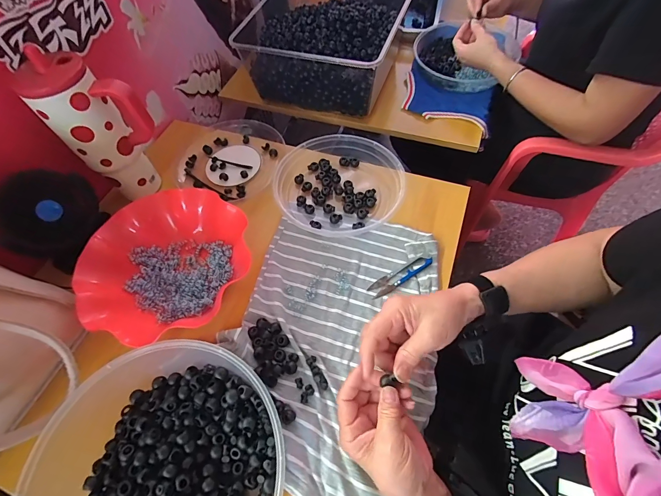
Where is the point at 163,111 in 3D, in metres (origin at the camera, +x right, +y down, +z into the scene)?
(-0.331, -0.269, 0.652)

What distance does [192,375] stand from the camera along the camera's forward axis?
36.6cm

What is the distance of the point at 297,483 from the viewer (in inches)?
13.74

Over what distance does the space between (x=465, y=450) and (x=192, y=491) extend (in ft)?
1.080

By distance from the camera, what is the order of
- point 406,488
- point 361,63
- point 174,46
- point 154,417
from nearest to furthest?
point 406,488 → point 154,417 → point 361,63 → point 174,46

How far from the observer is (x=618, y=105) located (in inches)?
19.88

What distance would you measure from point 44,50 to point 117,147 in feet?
0.469

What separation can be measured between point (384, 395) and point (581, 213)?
0.835m

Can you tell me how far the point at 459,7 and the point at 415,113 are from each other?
617mm

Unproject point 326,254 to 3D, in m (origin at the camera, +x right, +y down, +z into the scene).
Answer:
(-0.007, 0.010, 0.495)

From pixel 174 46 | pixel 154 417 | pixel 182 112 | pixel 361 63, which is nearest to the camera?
pixel 154 417

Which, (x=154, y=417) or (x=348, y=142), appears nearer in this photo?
(x=154, y=417)

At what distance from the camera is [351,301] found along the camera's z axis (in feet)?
1.481

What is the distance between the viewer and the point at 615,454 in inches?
8.75

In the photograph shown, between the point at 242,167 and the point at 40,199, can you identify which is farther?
the point at 242,167

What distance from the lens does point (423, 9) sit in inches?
35.10

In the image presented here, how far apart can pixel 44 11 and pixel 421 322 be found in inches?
24.20

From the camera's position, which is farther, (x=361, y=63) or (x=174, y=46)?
(x=174, y=46)

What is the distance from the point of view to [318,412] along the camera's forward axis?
1.263 ft

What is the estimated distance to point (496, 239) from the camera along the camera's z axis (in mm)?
1123

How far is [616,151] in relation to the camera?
2.008 feet

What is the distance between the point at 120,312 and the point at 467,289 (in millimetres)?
440

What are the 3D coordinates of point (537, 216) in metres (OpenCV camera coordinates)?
(0.723, -0.109, 1.150)
